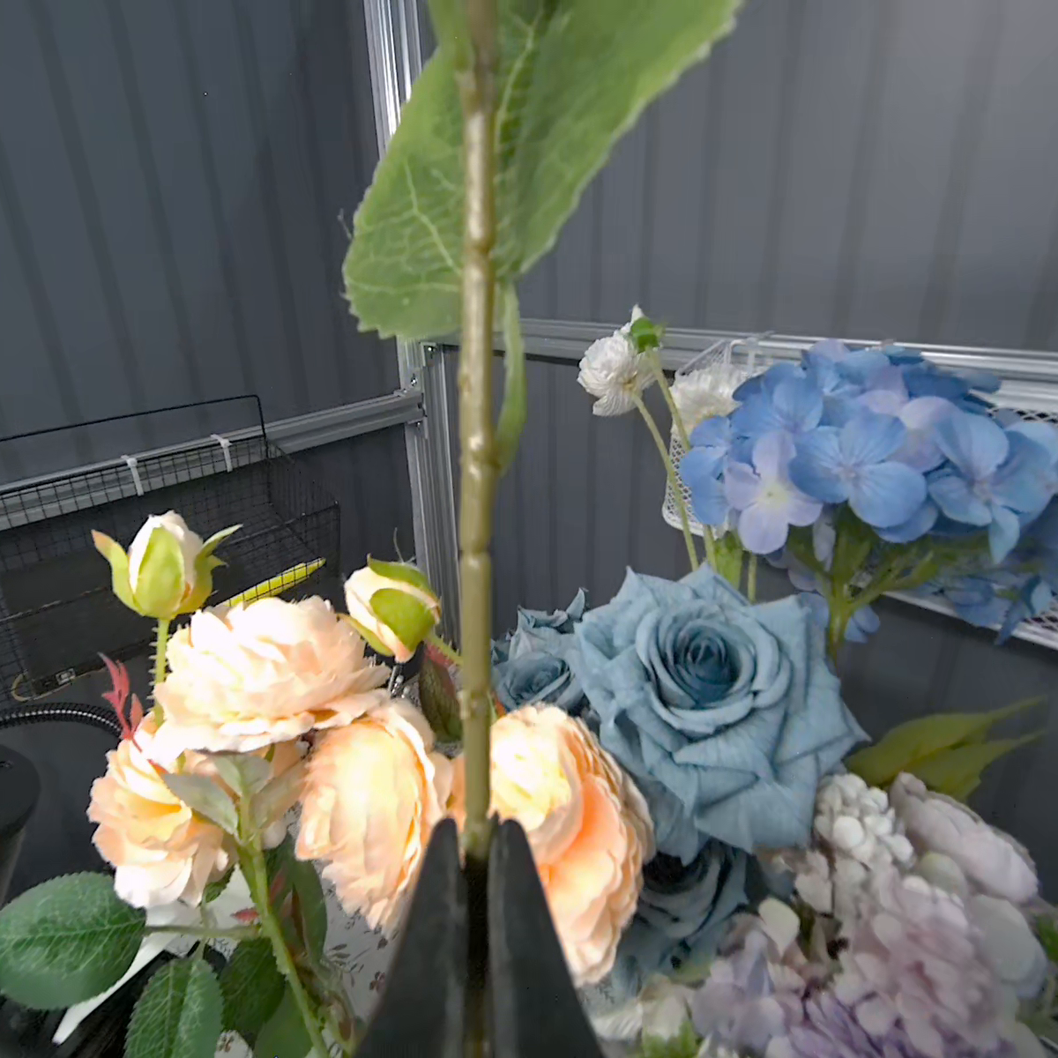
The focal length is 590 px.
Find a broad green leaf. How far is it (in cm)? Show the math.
Position in the image: (56, 945)
Opposite edges: (31, 888), (95, 995)
Span in the image = √((95 - 31)² + (995 - 888)²) = 125 px
Actual span ≈ 3.9 cm
Depth = focal length × actual span / span in the image = 590 × 3.9 / 125 = 18.4 cm
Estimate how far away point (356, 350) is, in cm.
74.3
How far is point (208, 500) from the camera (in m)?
0.649
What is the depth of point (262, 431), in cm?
66.0
